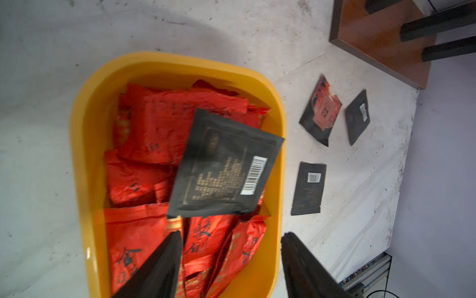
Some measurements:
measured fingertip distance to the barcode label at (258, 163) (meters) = 0.069
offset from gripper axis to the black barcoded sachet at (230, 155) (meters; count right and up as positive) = [-0.003, 0.022]
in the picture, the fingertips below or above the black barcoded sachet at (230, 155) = below
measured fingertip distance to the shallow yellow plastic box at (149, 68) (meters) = 0.116
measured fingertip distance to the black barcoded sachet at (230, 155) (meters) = 0.058
